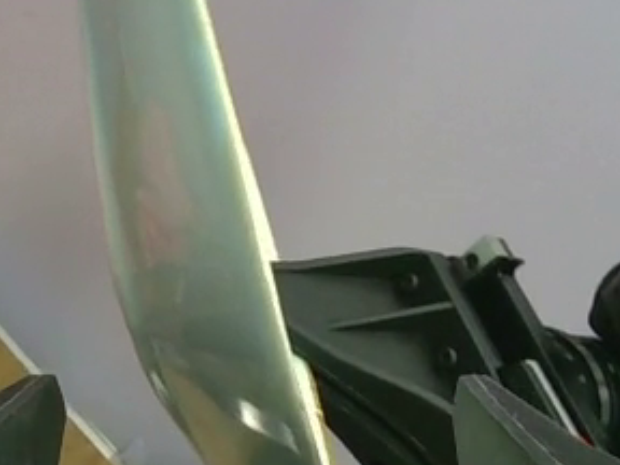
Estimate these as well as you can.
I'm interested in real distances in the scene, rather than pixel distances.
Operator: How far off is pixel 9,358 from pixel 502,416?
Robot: I'd say 69.5 centimetres.
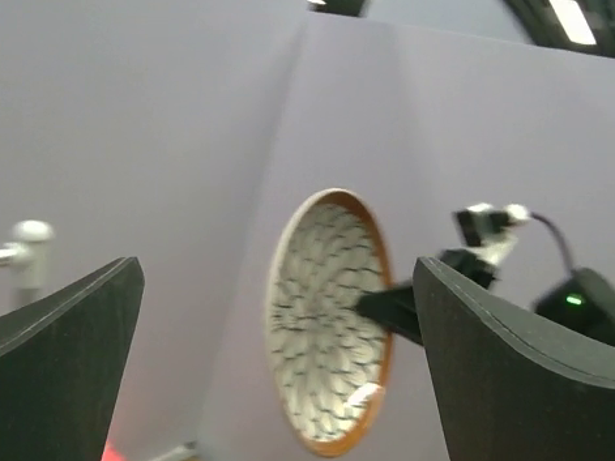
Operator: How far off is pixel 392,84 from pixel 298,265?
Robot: I'd say 55.1 centimetres.
